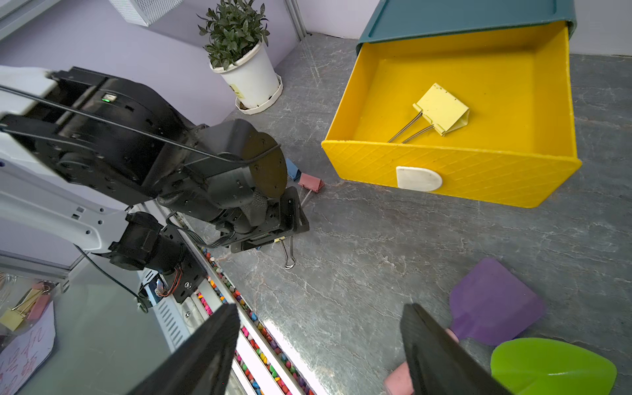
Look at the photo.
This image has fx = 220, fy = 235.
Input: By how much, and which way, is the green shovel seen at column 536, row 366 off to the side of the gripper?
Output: 23.4 cm to the right
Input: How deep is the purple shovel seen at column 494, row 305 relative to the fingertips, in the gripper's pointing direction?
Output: About 12.2 cm
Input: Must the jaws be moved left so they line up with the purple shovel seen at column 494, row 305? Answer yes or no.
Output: No
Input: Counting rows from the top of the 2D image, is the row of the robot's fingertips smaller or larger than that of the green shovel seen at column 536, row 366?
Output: Smaller
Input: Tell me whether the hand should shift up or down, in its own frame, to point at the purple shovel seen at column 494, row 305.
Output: Down
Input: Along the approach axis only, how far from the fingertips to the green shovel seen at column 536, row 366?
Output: About 7.4 cm
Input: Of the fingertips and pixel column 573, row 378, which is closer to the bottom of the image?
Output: Pixel column 573, row 378
